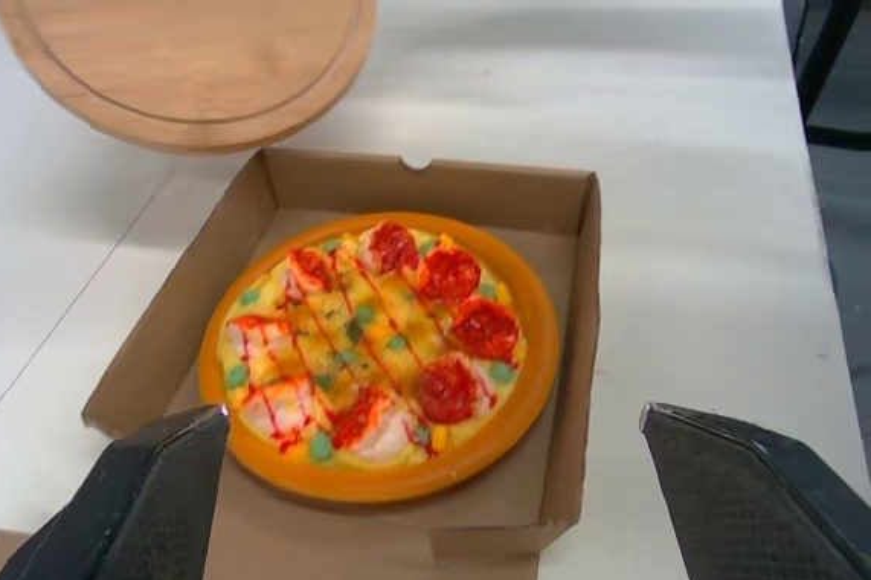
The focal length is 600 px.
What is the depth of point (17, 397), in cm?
31.3
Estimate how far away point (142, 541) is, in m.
0.066
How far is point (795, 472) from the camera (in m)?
0.069
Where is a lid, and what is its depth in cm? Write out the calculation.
Location: (174, 75)
Edge pixels: (35, 76), (354, 76)
Size in pixels = 354 − 35 = 319 px
Physical size ≈ 15.7 cm
Distance from the camera = focal length × physical size ÷ size in pixels = 600 × 15.7 ÷ 319 = 29.5 cm
